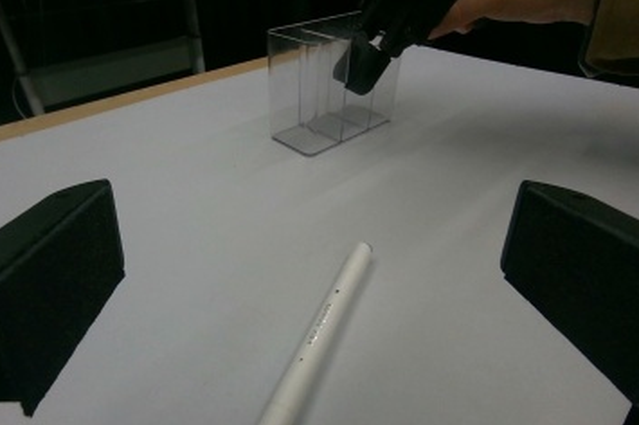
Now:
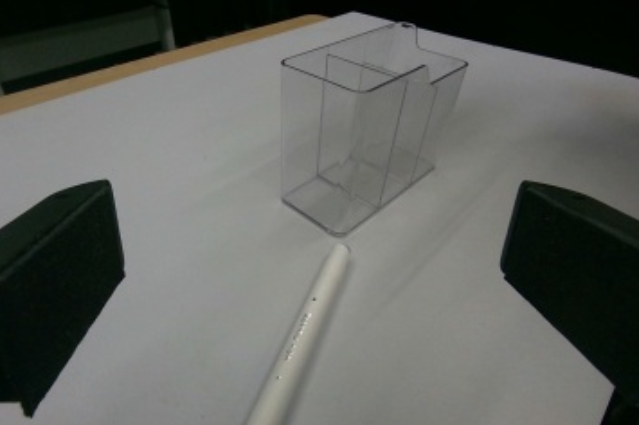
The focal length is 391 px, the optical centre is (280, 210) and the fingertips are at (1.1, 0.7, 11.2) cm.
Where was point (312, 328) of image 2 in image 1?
[335, 317]
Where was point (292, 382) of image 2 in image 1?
[314, 368]
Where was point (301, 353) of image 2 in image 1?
[323, 340]
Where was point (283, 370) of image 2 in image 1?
[306, 353]
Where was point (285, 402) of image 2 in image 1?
[307, 384]
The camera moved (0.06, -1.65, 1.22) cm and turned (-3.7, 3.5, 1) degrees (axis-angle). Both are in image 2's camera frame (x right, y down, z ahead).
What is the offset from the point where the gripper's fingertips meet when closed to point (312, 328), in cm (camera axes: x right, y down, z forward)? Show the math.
Match in image 1: (335, 317)
Lens distortion: small
Corrected for the turn = (335, 317) rotated by (3.7, -3.5, -1) degrees = (312, 289)
Disparity in y = 289 - 328 = -39 px
Pixels from centre = 289 - 210 = 79 px
Depth = (focal length * move down - pixels from centre * move ahead) / disparity = (391 * (-1.65) - 79 * 1.22) / (-39) = (-645.15 - 96.38) / (-39) = -741.53 / (-39) = 19.0 cm
Right of the camera = (x - centre x) * depth / focal length = (312 - 280) * 19.0 / 391 = 1.6 cm
Down from the camera = (y - centre y) * depth / focal length = (328 - 210) * 19.0 / 391 = 5.7 cm
Offset = (right, down, depth) - fingertips = (1.6, 5.7, 19.0) - (1.1, 0.7, 11.2) = (0.5, 5.0, 7.8) cm
Is that point where the fingertips would close? no
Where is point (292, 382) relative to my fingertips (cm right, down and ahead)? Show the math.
Match in image 1: (314, 368)
Lens distortion: small
Corrected for the turn = (314, 368) rotated by (3.7, -3.5, -1) degrees = (292, 338)
Disparity in y = 338 - 382 = -44 px
Pixels from centre = 338 - 210 = 128 px
Depth = (focal length * move down - pixels from centre * move ahead) / disparity = (391 * (-1.65) - 128 * 1.22) / (-44) = (-645.15 - 156.16) / (-44) = -801.31 / (-44) = 18.2 cm
Right of the camera = (x - centre x) * depth / focal length = (292 - 280) * 18.2 / 391 = 0.6 cm
Down from the camera = (y - centre y) * depth / focal length = (382 - 210) * 18.2 / 391 = 8.0 cm
Offset = (right, down, depth) - fingertips = (0.6, 8.0, 18.2) - (1.1, 0.7, 11.2) = (-0.5, 7.3, 7.0) cm
Is that point where the fingertips would close? no
